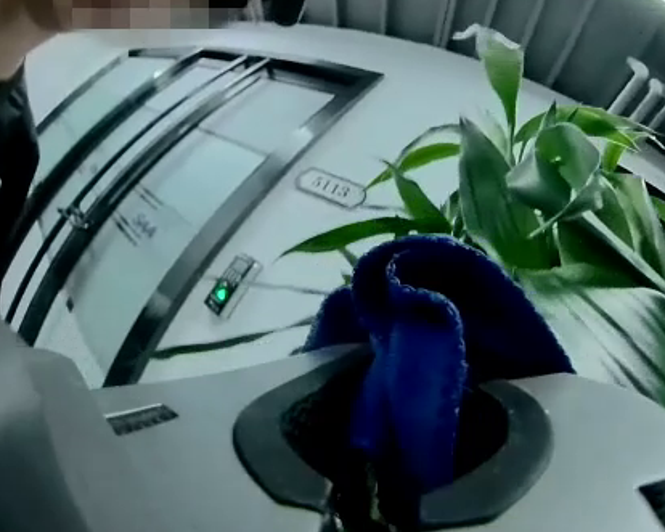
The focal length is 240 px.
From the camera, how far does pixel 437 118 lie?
91.0cm

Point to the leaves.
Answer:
(563,192)

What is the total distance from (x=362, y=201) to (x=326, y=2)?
79.08 inches

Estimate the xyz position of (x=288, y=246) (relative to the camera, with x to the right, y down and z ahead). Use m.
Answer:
(-0.137, -0.057, 0.772)

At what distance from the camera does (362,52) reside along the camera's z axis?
1266mm

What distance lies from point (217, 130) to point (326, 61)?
762mm

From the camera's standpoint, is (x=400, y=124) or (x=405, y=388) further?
(x=400, y=124)

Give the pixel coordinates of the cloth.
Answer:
[418, 320]

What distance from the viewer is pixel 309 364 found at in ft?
0.292

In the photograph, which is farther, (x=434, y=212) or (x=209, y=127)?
(x=209, y=127)

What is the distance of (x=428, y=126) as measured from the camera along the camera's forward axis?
0.893m

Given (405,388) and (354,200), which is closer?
(405,388)

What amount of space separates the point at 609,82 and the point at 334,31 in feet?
7.241

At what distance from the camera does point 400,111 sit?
3.134 ft

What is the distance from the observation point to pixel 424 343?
7.7 centimetres

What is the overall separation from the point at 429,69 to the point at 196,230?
151.7cm

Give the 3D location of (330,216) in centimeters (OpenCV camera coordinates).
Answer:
(-1.1, -15.9, 78.8)

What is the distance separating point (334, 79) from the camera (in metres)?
1.187

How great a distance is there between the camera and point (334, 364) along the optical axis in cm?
9.1
